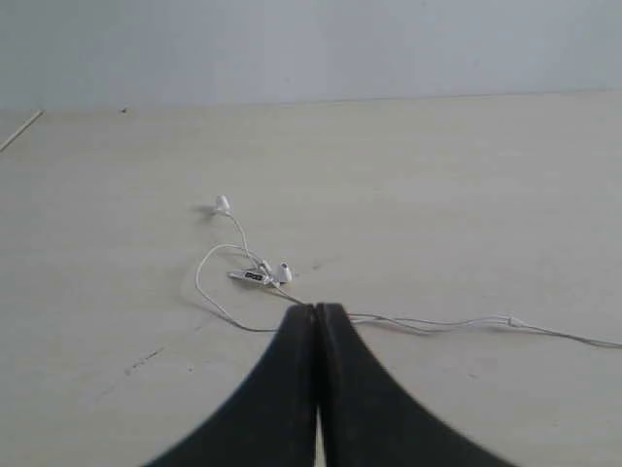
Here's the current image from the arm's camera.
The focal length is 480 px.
**Question:** What's the depth to the inline remote at (253, 276)?
**Answer:** approx. 39.0 centimetres

**Question:** Which is nearer to us in this shot, the spot at pixel (227, 107) or the spot at pixel (206, 224)?
**Answer:** the spot at pixel (206, 224)

**Question:** How far is it from the spot at pixel (227, 107) over to the inline remote at (253, 276)?
**Answer:** approx. 35.6 centimetres

**Question:** closer one? the spot at pixel (220, 303) / the spot at pixel (471, 56)
**Answer:** the spot at pixel (220, 303)

**Question:** Quick one: depth of the spot at pixel (192, 15)?
**Answer:** approx. 60.6 centimetres

**Question:** From the camera, how far is the spot at pixel (72, 29)?
**Answer:** approx. 61.9 centimetres

**Question:** Tell me the distance from the viewpoint to the spot at pixel (354, 194).
**Answer:** approx. 48.5 centimetres

**Question:** Any idea how far the spot at pixel (220, 303) is from the spot at pixel (192, 15)?
**Answer:** approx. 40.3 centimetres

